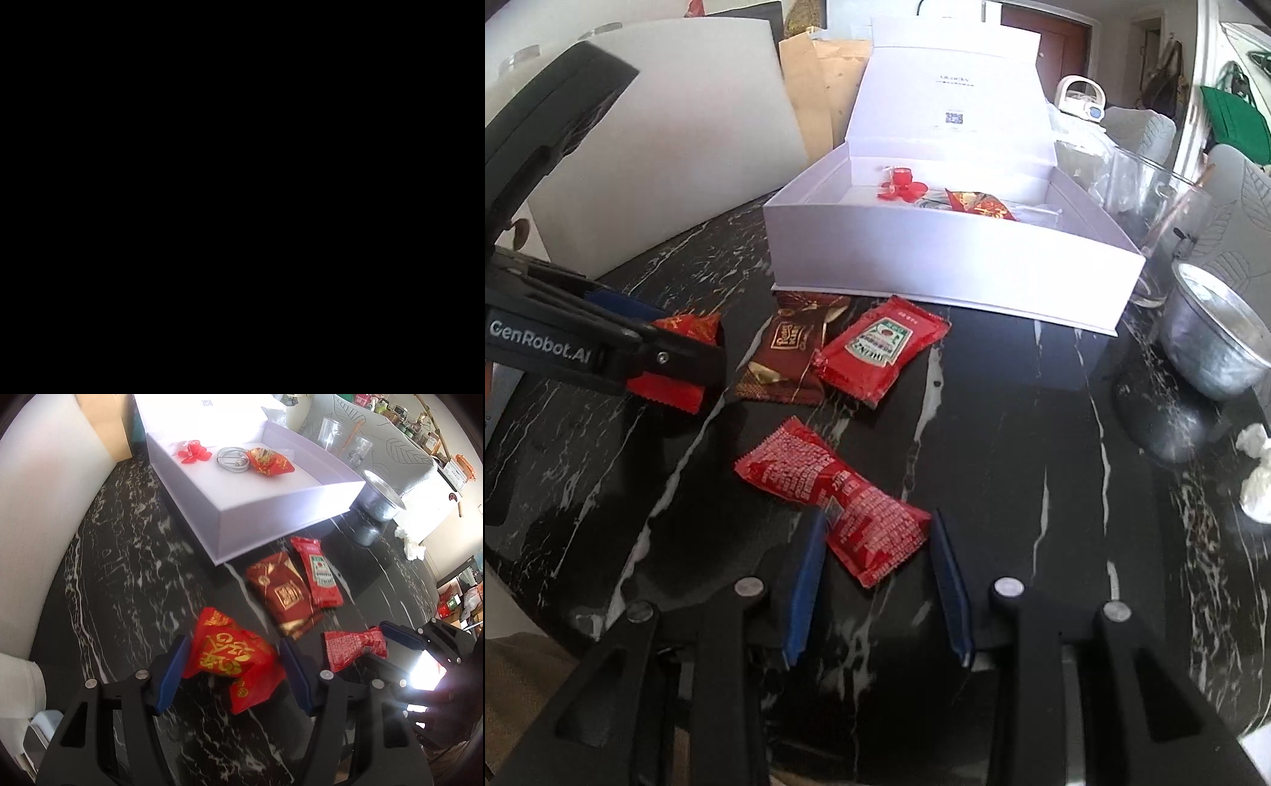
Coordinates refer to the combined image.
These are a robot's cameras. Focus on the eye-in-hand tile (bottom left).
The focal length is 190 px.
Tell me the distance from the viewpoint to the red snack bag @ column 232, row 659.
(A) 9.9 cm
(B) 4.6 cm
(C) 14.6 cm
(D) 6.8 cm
A
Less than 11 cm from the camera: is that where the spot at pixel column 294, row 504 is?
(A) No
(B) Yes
A
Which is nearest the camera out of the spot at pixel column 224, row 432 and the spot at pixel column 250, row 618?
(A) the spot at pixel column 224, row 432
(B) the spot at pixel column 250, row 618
B
